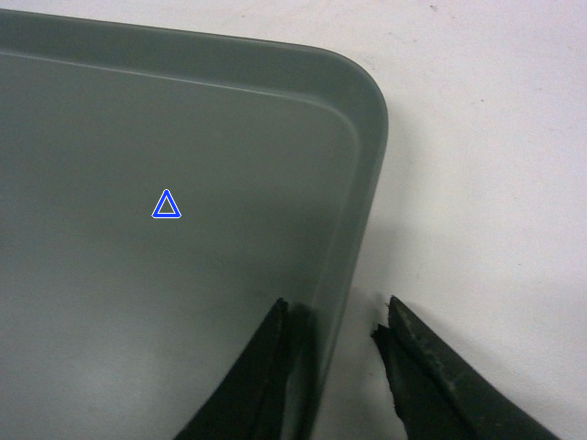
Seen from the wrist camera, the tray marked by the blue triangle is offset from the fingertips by 5.4 cm to the left.
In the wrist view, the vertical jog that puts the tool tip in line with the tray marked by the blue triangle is 1.6 cm up.
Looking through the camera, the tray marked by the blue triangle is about 12.3 cm away.
